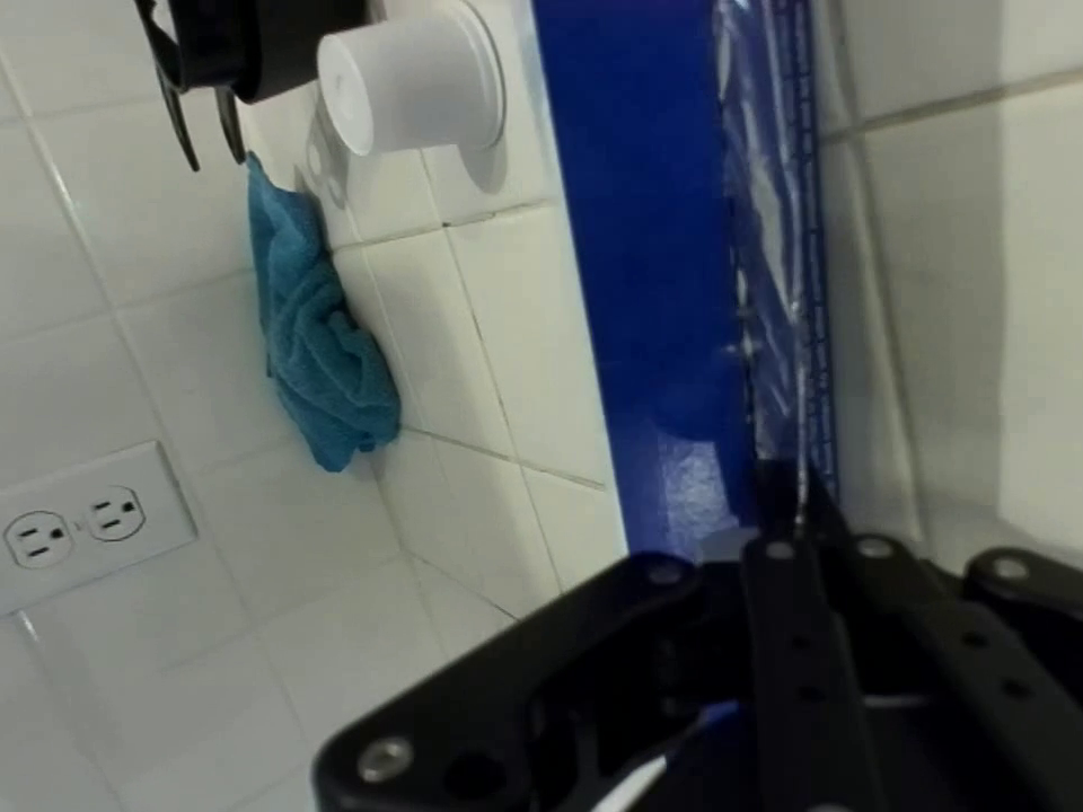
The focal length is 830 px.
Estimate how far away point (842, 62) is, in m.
0.177
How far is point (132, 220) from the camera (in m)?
0.520
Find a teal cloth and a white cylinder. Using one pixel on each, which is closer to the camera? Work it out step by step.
Teal cloth: at (327, 362), depth ≈ 49.5 cm
White cylinder: at (412, 91), depth ≈ 27.0 cm
Compare the depths: 27.0 < 49.5
Closer to the camera: white cylinder
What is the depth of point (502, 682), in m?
0.097
